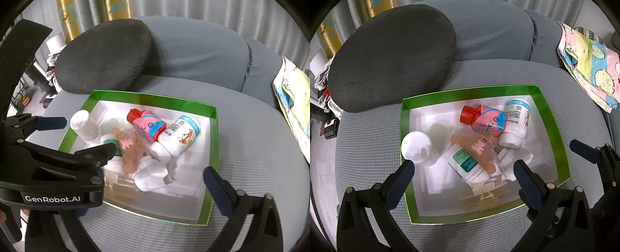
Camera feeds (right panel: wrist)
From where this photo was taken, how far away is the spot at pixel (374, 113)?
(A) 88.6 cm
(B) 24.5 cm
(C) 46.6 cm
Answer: (B) 24.5 cm
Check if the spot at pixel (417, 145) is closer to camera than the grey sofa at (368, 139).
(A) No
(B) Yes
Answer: (B) Yes
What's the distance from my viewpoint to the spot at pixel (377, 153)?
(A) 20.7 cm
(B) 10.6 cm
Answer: (A) 20.7 cm
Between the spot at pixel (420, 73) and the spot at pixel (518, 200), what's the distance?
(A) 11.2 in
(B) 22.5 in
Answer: (A) 11.2 in
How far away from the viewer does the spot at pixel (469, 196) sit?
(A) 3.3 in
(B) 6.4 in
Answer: (B) 6.4 in
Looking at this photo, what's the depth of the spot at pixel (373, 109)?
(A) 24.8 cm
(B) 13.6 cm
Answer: (A) 24.8 cm
